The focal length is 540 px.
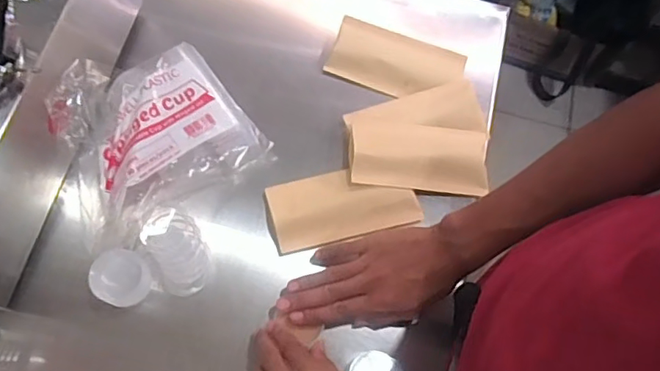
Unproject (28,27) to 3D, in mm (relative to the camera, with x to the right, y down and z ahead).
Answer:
(-276, -144, 482)

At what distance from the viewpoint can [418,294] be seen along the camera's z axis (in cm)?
50.8

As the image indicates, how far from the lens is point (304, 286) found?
536mm

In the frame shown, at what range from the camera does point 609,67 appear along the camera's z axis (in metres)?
1.468

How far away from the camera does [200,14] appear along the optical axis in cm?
71.2

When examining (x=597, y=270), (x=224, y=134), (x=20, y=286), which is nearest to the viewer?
(x=597, y=270)

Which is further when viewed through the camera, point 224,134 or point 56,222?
point 56,222

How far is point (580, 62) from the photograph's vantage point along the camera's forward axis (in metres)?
1.450

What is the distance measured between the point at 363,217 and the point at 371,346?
0.436 ft

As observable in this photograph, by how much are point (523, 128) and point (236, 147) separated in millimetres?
1154

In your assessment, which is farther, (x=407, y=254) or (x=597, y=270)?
(x=407, y=254)

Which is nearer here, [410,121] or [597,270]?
[597,270]

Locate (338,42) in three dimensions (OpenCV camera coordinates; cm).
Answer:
(1.1, -17.2, 65.0)

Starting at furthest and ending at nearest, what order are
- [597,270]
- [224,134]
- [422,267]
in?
1. [224,134]
2. [422,267]
3. [597,270]

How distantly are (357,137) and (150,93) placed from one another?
22.7 centimetres

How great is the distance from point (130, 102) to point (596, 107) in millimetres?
1427

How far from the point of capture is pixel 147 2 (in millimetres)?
687

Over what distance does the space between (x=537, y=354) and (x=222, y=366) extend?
0.582 metres

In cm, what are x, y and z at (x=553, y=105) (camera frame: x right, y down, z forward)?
(62.3, -22.3, 152.1)

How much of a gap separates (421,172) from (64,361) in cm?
52.9

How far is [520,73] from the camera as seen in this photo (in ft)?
4.970

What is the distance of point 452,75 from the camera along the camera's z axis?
64.5 centimetres

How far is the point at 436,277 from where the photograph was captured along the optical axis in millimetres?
503
